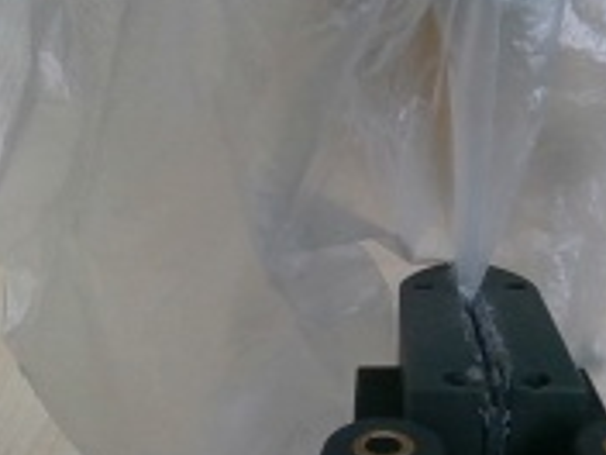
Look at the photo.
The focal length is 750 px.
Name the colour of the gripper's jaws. Black or very dark grey.
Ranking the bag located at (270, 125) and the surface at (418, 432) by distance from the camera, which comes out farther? the bag located at (270, 125)
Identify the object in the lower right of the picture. It is a dark robotic gripper with its jaws closed.
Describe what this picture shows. A dark gripper is pinching a piece of thin, translucent plastic that is spread over a pale, wood-like surface.
